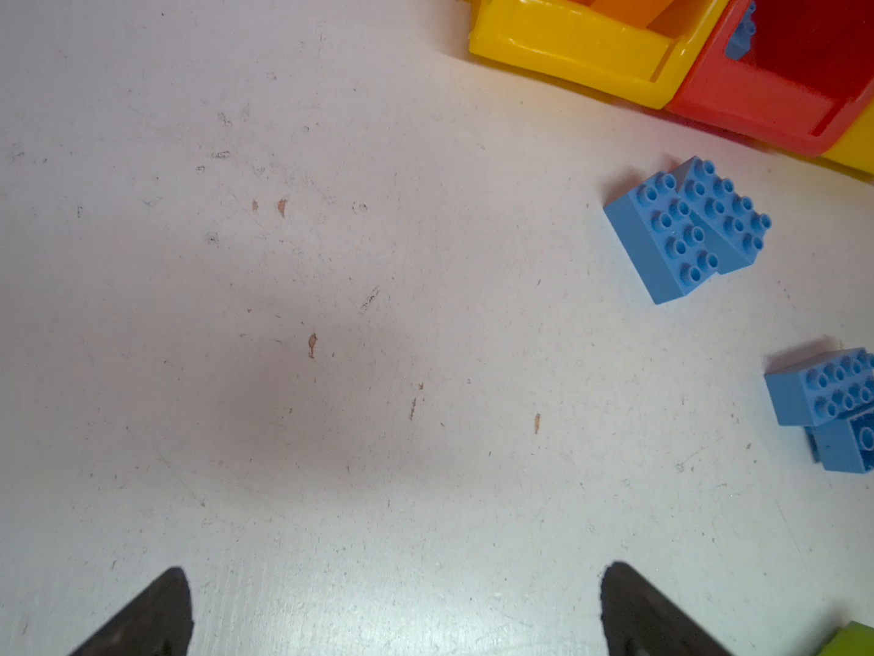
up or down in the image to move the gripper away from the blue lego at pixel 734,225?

down

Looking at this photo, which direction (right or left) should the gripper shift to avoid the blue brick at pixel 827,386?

left

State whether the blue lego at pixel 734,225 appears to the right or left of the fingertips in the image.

right

